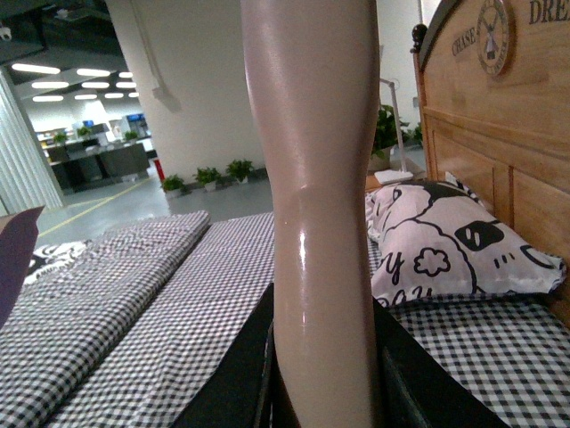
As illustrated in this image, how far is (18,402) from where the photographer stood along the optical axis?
695mm

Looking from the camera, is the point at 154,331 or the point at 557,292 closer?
the point at 557,292

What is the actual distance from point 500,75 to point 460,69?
0.231 m

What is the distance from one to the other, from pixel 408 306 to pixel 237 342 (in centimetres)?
79.3

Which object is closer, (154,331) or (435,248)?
(435,248)

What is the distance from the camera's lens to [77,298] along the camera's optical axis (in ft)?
3.559

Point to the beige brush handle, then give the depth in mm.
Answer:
(316,177), 87 mm

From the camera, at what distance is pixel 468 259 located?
68.9 cm

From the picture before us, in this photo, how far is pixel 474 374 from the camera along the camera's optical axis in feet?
1.909

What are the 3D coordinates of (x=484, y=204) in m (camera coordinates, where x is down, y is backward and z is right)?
(-0.036, -0.925, 0.525)

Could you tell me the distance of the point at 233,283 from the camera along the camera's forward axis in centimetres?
110.3

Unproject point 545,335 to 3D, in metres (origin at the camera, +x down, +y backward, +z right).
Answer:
(0.209, -0.624, 0.463)

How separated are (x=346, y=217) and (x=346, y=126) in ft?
0.078

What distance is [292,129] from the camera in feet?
0.301

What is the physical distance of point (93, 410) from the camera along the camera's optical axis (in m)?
0.717

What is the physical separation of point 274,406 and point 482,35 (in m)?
0.925

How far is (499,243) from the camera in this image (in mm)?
684

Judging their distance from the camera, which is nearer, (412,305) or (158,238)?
(412,305)
